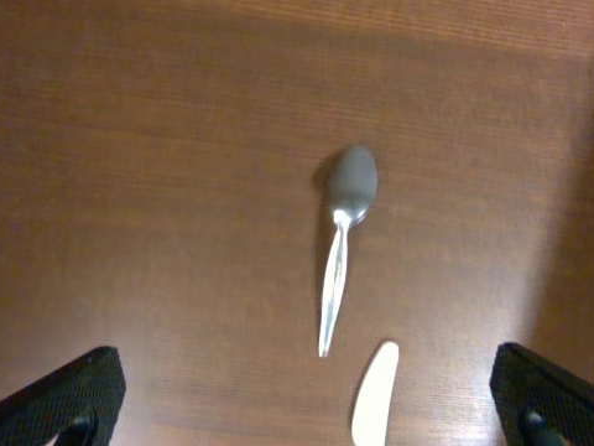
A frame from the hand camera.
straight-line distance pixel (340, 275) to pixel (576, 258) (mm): 150
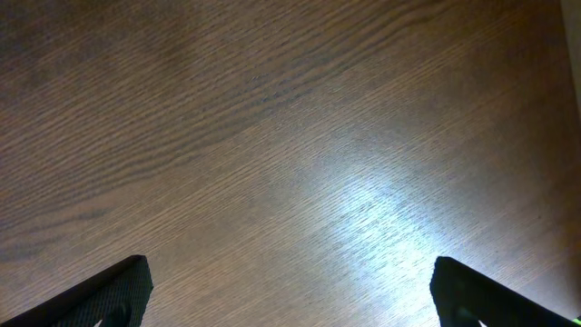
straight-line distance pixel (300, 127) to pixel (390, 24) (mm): 97
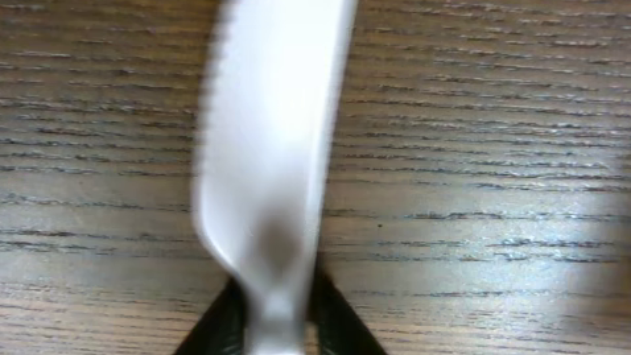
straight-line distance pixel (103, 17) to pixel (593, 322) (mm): 125
